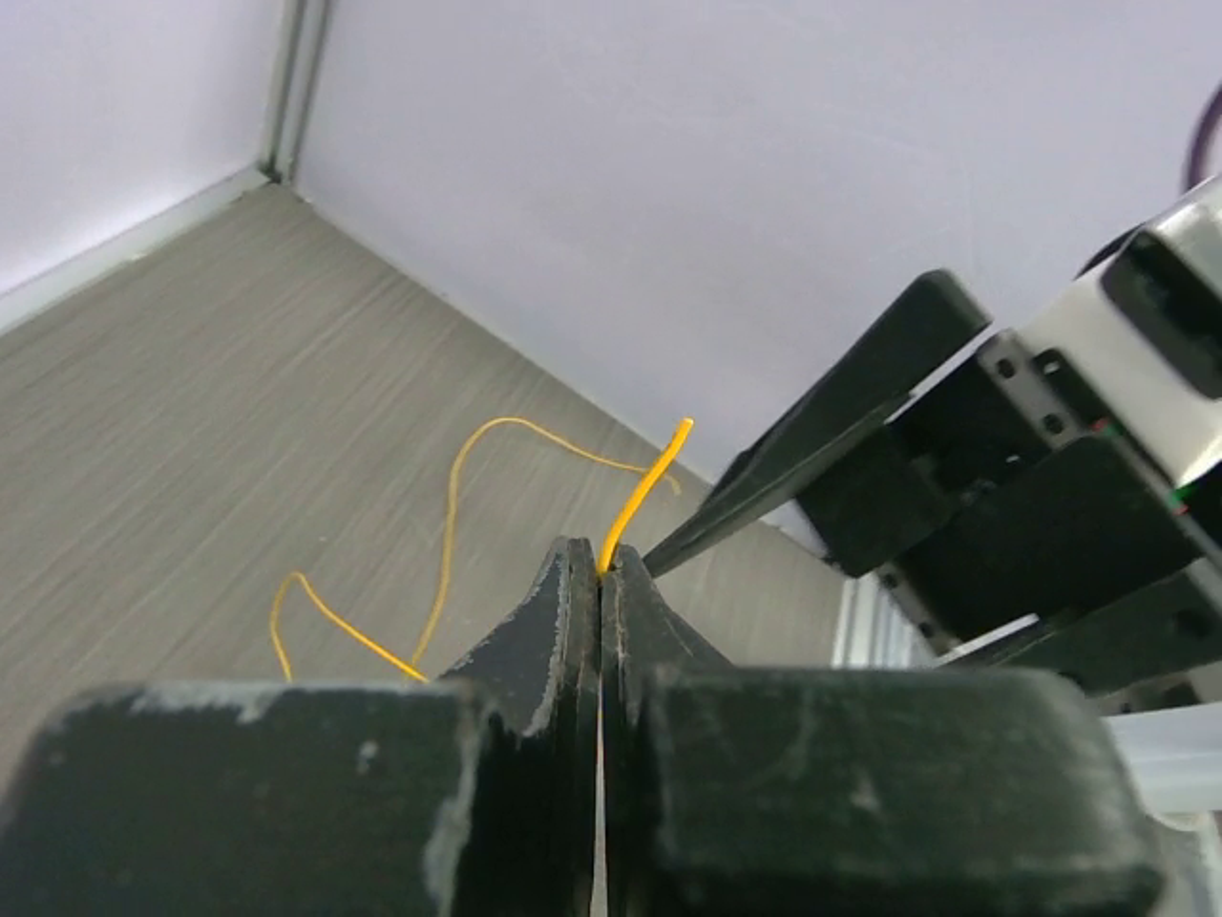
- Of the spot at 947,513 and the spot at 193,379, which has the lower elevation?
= spot at 193,379
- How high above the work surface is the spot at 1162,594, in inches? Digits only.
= 16.8
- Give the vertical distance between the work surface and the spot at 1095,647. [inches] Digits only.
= 16.0
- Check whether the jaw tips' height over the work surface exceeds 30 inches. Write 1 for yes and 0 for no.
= 0.
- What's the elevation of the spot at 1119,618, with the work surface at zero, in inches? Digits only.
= 16.4
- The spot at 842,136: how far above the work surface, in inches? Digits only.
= 12.8
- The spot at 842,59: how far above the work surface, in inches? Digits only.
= 14.5
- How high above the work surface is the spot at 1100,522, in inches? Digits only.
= 16.6
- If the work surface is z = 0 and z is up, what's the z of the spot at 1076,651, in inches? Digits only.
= 15.8
